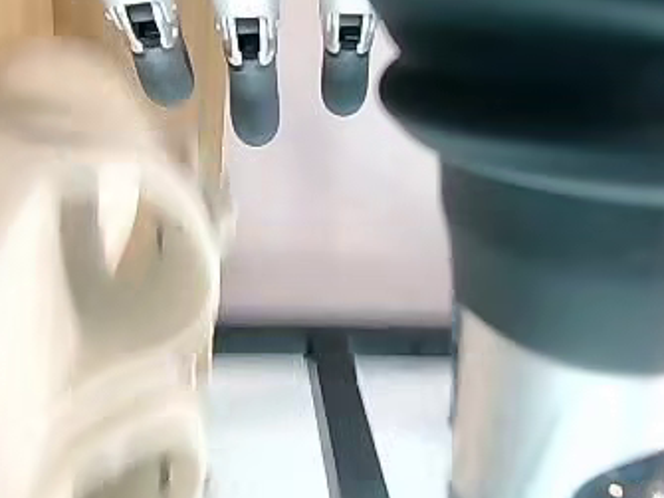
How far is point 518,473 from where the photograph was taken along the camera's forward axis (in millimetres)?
79

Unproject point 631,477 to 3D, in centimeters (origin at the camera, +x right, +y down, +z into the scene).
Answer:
(3.6, 2.8, 7.9)

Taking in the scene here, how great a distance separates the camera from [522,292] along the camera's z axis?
0.066 metres

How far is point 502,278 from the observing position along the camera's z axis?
6.7cm

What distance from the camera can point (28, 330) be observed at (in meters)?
0.115

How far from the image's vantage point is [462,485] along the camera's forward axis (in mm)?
87

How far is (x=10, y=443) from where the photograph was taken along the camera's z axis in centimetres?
10.8

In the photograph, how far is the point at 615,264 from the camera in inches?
2.39

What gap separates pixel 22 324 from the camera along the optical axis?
11.2 cm

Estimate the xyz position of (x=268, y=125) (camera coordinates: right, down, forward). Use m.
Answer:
(-0.019, -0.037, 0.173)

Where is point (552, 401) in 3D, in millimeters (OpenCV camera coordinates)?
(24, 17, 71)

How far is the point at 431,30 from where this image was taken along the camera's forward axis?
6.1 cm

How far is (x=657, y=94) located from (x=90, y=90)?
0.435 feet

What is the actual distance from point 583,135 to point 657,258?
0.014 metres

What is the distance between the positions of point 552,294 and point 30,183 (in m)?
0.095
